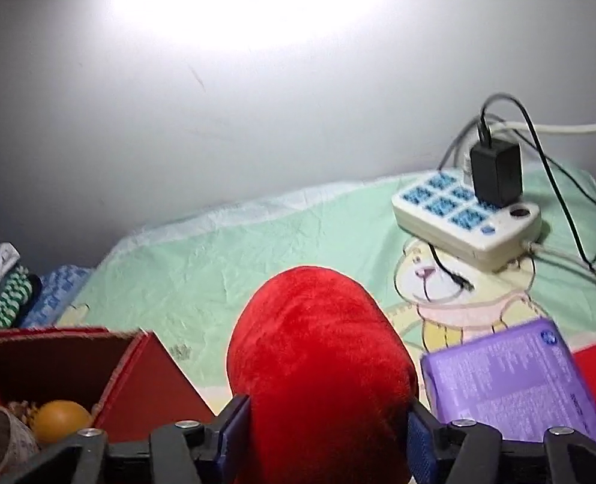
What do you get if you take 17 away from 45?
28
Distance to point (225, 395) exceeds distance to the point at (62, 422) by how much? Answer in a sentence.
Point (225, 395) sits 8.5 centimeters further back.
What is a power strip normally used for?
Plugging in several electrical devices
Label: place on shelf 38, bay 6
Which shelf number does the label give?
Shelf 38
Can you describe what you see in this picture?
A black gripper is around a soft red plush object, with an open red box, a purple package and a white power strip on a green cloth with a cartoon bear.
